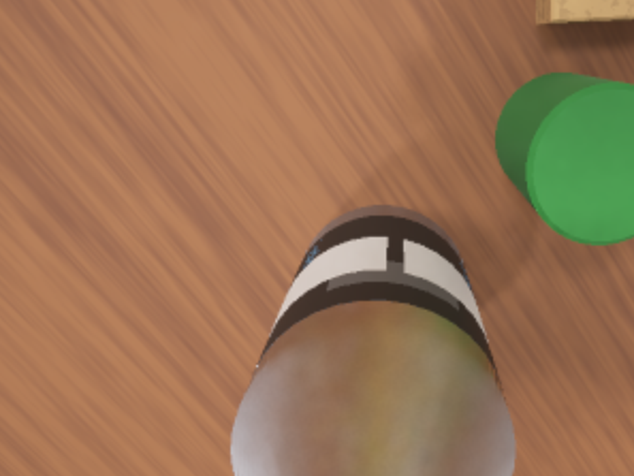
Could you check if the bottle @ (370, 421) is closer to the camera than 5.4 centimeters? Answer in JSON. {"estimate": false}
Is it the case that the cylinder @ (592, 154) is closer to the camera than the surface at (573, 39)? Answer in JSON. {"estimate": true}
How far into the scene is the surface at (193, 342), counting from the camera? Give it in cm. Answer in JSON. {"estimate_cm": 25.5}
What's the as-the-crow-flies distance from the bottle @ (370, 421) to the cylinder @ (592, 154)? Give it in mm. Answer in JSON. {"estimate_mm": 91}
